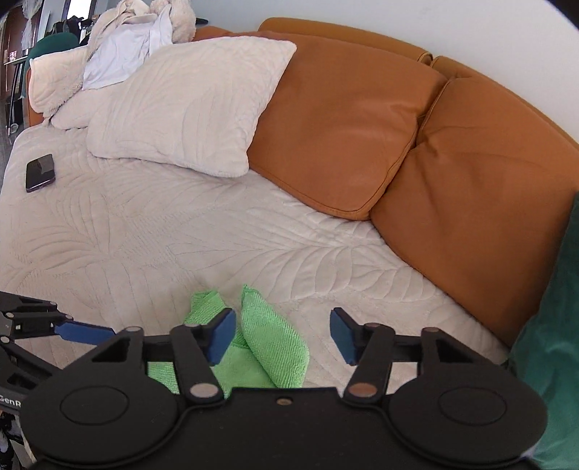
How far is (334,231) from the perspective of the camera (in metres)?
0.435

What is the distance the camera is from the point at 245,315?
0.846ft

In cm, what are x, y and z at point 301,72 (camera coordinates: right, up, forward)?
(3.9, 40.3, 51.7)

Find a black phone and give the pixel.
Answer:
[40,172]

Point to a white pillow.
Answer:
(188, 105)

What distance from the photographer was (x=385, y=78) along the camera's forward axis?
44.1 cm

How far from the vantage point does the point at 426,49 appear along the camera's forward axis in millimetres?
488

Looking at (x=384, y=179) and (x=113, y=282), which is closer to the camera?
(x=113, y=282)

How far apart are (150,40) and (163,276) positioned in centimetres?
72.6

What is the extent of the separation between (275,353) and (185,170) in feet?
1.261

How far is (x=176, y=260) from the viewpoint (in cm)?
32.1

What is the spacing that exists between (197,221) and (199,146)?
0.441ft

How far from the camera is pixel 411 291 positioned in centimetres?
36.5

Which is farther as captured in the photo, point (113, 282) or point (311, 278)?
point (311, 278)

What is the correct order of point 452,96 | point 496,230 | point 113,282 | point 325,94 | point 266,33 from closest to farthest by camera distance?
point 113,282 → point 496,230 → point 452,96 → point 325,94 → point 266,33

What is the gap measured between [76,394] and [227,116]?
1.494ft

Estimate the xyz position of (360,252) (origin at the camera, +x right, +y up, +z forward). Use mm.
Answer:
(118, -4, 407)

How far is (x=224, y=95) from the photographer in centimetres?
41.3

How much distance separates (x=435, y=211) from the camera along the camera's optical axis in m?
0.395
